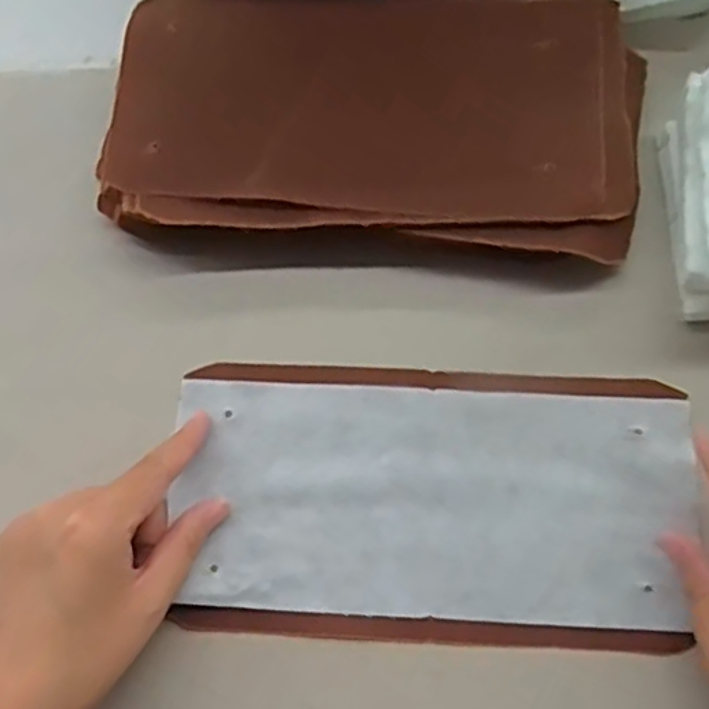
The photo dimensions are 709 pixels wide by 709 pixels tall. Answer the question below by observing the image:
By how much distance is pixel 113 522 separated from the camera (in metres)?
0.316

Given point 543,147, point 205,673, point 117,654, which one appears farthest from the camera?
point 543,147

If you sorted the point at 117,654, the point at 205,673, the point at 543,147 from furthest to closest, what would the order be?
the point at 543,147 > the point at 205,673 > the point at 117,654

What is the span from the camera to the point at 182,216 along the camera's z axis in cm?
39.0

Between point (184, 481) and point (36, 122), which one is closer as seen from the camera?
point (184, 481)

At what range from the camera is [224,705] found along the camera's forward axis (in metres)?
0.349

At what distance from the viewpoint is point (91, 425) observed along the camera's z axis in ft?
1.278

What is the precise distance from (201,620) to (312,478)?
0.083 metres

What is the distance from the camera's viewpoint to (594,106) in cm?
40.3

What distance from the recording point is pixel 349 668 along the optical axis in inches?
13.87

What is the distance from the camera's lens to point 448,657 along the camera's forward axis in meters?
0.356

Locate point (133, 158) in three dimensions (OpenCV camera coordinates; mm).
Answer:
(-115, -102, 401)

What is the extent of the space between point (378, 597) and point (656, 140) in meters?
0.284

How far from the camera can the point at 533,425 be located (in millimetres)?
386

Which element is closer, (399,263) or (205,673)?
(205,673)

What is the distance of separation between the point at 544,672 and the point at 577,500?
0.081 metres

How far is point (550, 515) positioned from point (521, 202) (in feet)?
0.512

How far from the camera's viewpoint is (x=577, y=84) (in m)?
0.406

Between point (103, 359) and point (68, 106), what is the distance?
0.487 ft

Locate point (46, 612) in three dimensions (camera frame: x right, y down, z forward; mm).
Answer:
(-119, 99, 295)

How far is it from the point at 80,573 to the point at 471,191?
0.843 ft

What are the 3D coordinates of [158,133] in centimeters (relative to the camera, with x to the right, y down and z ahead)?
(-10.2, -11.5, 40.3)
